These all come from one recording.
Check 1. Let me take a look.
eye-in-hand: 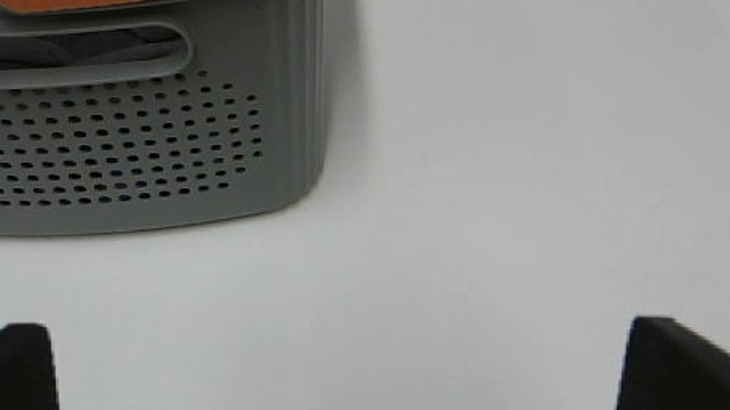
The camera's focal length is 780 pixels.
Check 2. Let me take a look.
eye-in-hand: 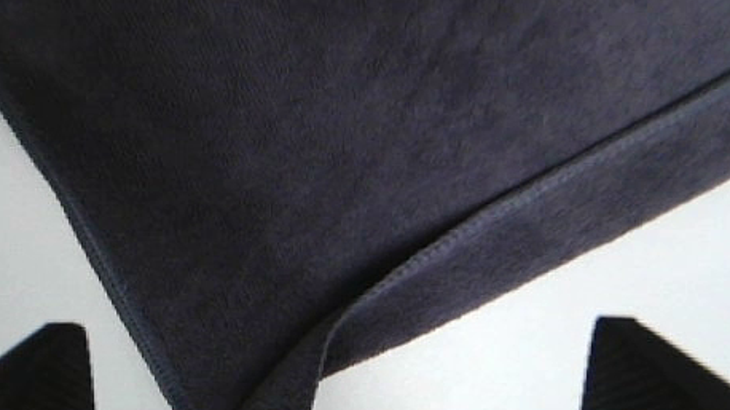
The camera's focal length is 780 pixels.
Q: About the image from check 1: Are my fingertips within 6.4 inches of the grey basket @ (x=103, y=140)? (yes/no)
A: no
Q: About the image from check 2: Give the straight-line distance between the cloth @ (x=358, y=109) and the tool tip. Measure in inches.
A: From the end effector fingertips to the cloth @ (x=358, y=109) it is 5.0 inches.
